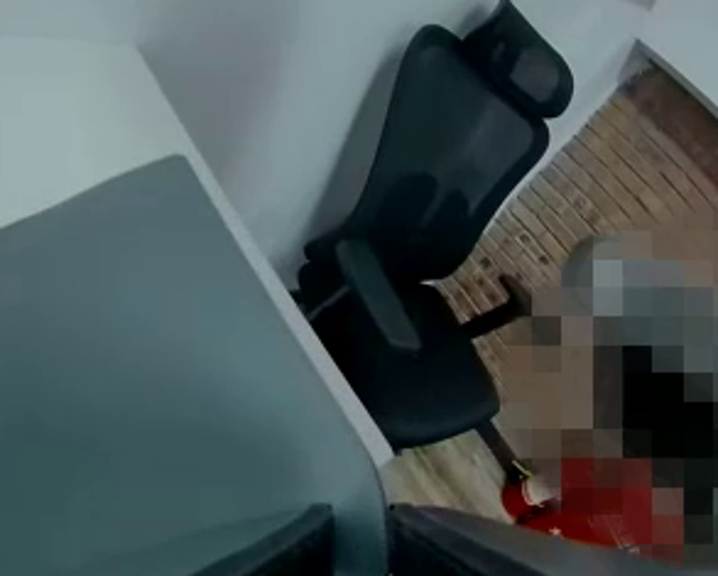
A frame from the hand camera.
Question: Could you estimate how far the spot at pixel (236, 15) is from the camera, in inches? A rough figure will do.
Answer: 19

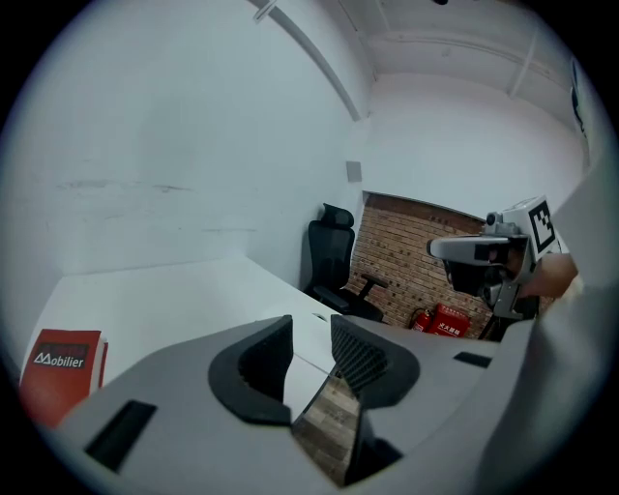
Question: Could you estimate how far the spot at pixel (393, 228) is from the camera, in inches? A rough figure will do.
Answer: 54

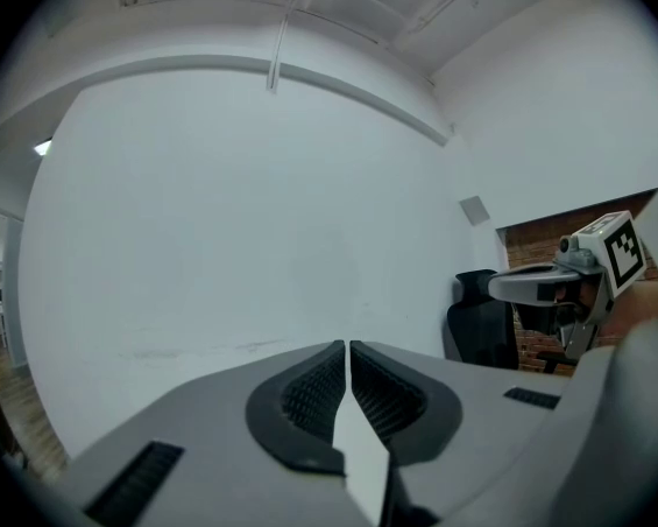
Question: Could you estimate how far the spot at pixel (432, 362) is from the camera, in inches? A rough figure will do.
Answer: 3

